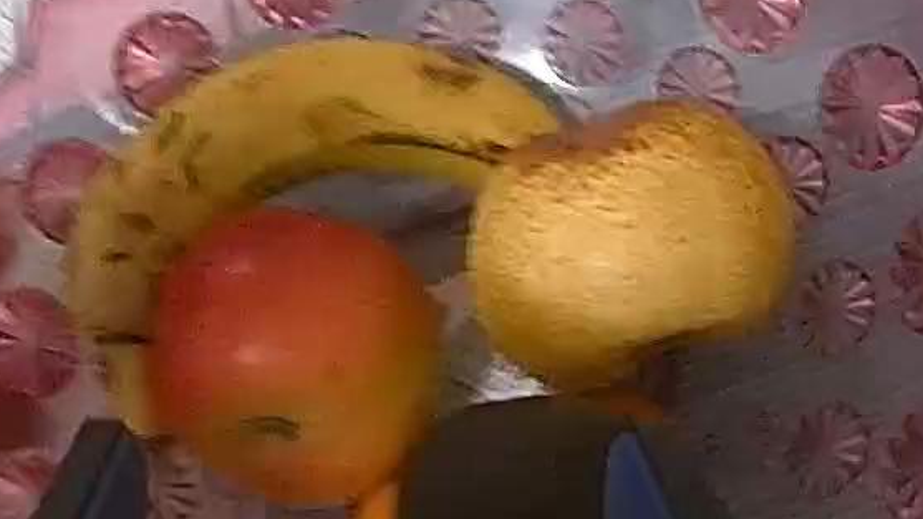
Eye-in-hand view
If the image were cropped to keep only x < width / 2, would the yellow fruit located at 633,236 be cut out?
[a] no [b] yes
b
If the yellow fruit located at 633,236 were pushed to the left in the image, would it end up nearer the photo's centre?
[a] yes [b] no
a
